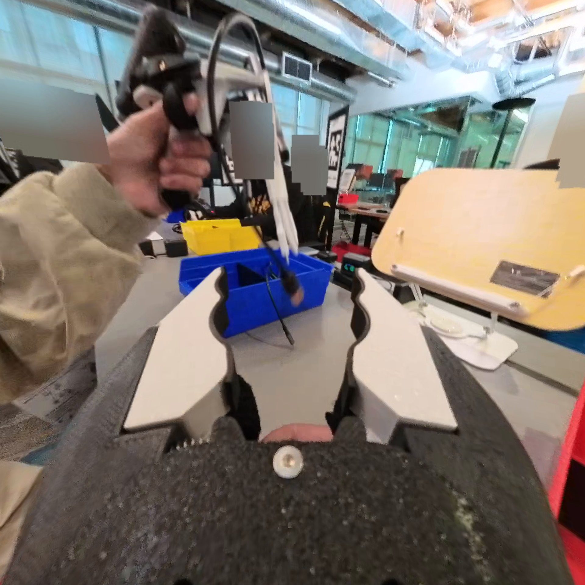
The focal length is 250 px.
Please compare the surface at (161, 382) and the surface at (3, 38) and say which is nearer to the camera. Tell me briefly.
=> It looks like the surface at (161, 382) is nearer.
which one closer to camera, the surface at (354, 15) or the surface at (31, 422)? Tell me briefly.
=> The surface at (31, 422) is closer to the camera.
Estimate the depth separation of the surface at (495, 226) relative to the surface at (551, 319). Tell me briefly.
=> Just about 71 millimetres.
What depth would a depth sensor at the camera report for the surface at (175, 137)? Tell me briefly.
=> 255 millimetres or so.
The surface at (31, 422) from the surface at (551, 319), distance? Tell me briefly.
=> Roughly 1722 millimetres.
